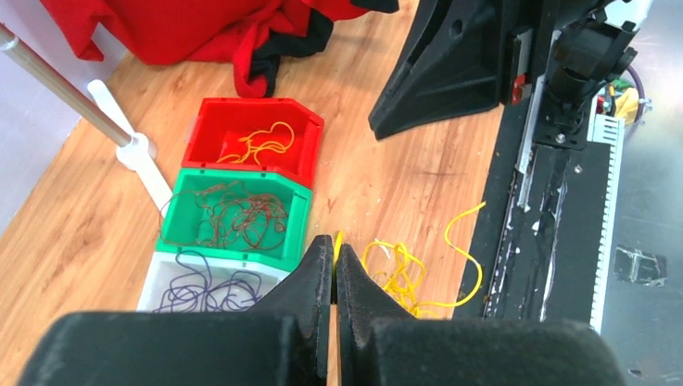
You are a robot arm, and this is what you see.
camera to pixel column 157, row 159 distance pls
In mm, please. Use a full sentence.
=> Relative to the camera, pixel column 157, row 159 sits at a depth of 659 mm.
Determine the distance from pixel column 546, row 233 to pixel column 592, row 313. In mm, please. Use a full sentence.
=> The distance separating pixel column 546, row 233 and pixel column 592, row 313 is roughly 109 mm.
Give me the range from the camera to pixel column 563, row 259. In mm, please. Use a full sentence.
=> By my estimate, pixel column 563, row 259 is 513 mm from the camera.
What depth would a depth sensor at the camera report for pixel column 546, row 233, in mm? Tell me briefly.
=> The depth of pixel column 546, row 233 is 532 mm.
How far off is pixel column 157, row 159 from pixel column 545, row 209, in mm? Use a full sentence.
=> In the real scene, pixel column 545, row 209 and pixel column 157, row 159 are separated by 600 mm, point to point.
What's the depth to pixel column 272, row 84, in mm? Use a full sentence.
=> The camera sees pixel column 272, row 84 at a depth of 668 mm.
